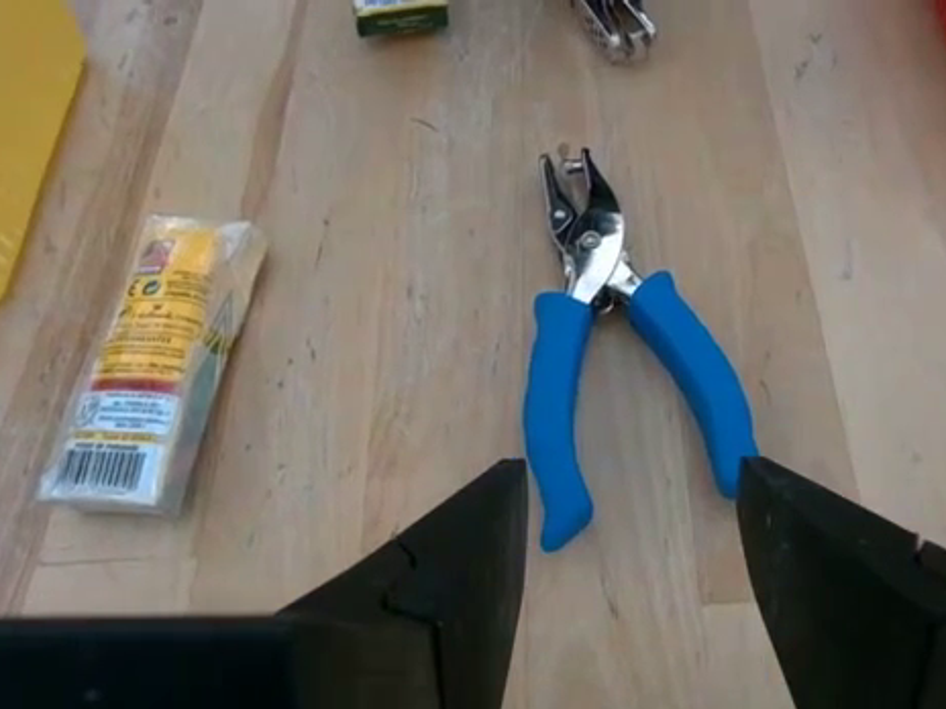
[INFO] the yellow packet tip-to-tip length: 9.4 centimetres
